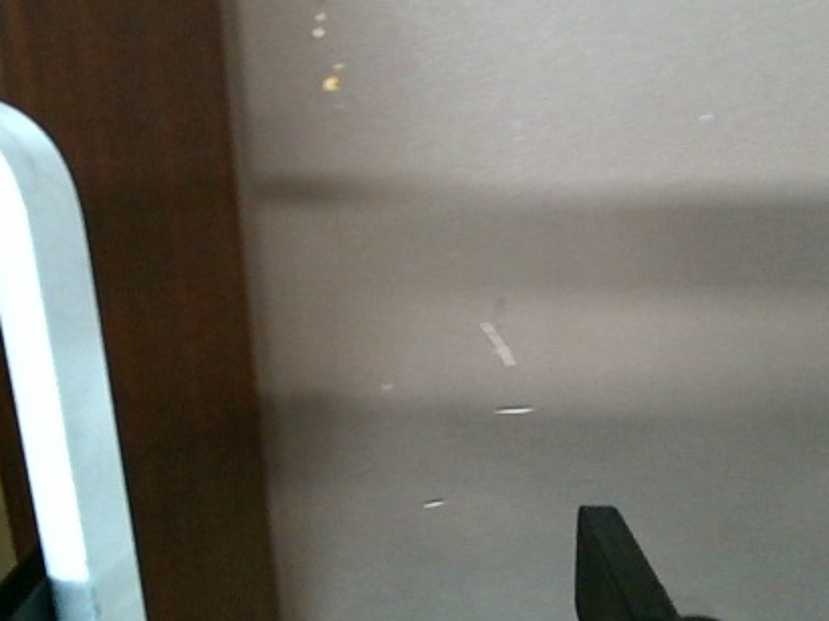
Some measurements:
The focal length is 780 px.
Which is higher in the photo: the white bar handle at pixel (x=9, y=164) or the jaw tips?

The white bar handle at pixel (x=9, y=164).

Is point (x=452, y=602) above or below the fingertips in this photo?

Below.

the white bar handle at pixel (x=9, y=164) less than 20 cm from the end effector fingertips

Yes.

